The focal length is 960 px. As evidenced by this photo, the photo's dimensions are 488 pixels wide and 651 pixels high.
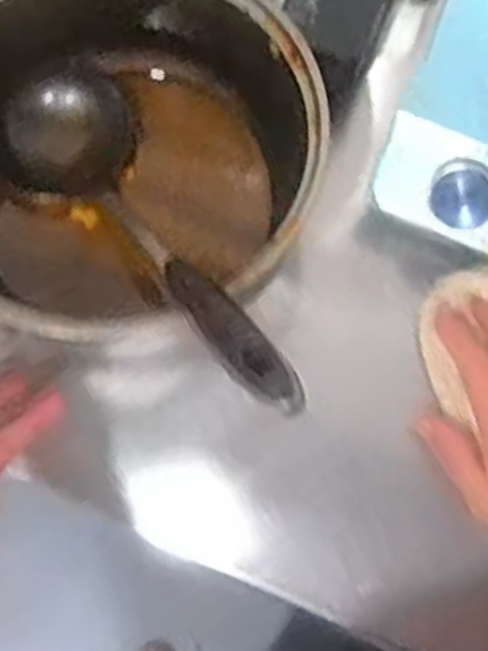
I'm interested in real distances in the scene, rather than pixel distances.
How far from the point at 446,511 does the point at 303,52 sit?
0.900 feet

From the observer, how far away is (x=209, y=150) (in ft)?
2.00

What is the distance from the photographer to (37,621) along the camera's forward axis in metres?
1.26

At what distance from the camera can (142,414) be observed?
0.57 meters

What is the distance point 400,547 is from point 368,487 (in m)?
0.04

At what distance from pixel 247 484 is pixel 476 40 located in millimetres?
302

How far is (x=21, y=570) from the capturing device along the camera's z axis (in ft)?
4.15

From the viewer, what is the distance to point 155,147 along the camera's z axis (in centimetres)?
60.3

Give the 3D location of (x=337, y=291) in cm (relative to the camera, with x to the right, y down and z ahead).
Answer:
(6.0, -2.2, 61.7)

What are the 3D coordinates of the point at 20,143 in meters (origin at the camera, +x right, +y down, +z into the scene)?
(-0.138, -0.112, 0.585)

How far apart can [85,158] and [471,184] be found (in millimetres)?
237

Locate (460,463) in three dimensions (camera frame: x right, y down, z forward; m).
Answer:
(0.122, 0.077, 0.549)

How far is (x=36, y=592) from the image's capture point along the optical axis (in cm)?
126.2

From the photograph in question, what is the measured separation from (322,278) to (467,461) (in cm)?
14.8

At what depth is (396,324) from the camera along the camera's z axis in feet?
1.98

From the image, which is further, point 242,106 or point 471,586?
point 242,106

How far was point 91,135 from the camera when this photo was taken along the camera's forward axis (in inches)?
23.34

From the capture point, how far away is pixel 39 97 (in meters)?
0.58

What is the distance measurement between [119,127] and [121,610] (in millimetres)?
838
